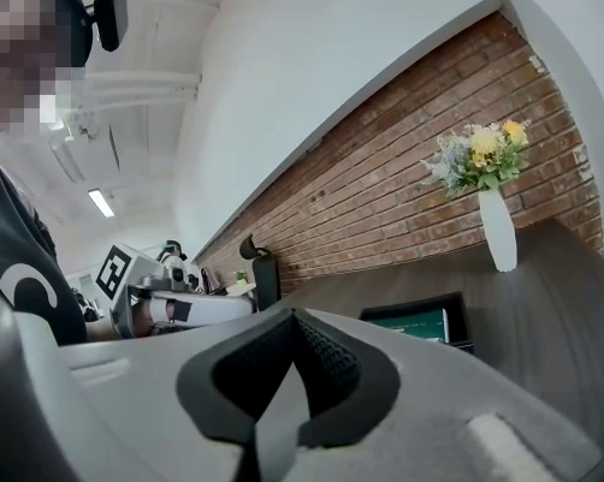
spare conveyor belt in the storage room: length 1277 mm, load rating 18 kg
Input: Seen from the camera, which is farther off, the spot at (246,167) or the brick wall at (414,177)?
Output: the spot at (246,167)
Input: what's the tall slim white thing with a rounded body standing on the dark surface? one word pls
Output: Vase
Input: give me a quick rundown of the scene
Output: A gripper with black, textured fingertips is in the foreground, near a dark wood-look surface holding a white vase of flowers and a black tray with something green in it. Behind that is a brick wall with white wall above it. On the left, a person in dark clothing is next to another device carrying a black-and-white square marker.
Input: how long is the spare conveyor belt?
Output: The spare conveyor belt is 1277 mm long.
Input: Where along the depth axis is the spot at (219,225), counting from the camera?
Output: around 66.8 inches
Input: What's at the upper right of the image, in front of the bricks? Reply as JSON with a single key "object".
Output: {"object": "flowers"}
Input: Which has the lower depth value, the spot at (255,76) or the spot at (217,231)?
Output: the spot at (255,76)
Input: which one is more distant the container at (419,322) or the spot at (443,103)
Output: the spot at (443,103)
